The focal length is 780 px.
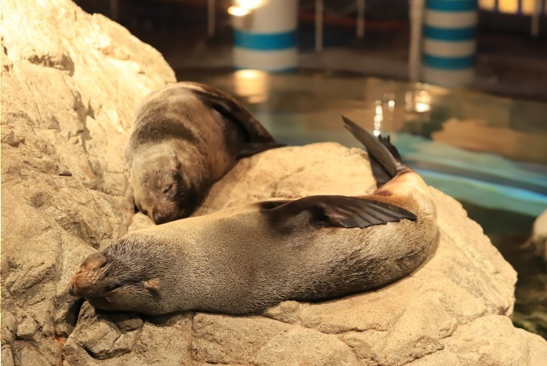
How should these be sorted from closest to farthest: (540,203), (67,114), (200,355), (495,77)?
(200,355), (67,114), (540,203), (495,77)

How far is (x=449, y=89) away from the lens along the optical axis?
24.4 ft

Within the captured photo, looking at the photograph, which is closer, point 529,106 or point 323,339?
point 323,339

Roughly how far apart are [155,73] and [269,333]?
3173 millimetres

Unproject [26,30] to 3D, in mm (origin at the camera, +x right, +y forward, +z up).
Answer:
(-1632, 5145, 1011)

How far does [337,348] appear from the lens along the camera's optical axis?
3619mm

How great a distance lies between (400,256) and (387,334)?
1.52 ft

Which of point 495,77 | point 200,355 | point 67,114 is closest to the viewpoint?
point 200,355

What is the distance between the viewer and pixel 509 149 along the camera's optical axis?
6695 mm

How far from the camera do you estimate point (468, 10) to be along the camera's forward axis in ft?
23.5

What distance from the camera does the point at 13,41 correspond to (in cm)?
494

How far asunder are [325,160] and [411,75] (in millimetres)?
2570

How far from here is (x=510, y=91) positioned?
23.9 feet

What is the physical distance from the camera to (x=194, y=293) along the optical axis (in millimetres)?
3713

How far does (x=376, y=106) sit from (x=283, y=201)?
3.25 meters

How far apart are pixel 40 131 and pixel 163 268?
4.43 ft

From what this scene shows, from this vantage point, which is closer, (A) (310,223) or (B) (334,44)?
(A) (310,223)

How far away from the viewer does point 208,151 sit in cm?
521

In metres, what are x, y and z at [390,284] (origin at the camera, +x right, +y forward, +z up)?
(0.60, 4.02, -0.52)

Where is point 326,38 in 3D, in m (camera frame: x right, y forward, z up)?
(0.52, 7.62, 1.42)

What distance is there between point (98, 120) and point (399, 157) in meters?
2.03

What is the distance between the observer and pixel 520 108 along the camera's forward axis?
7.14 meters
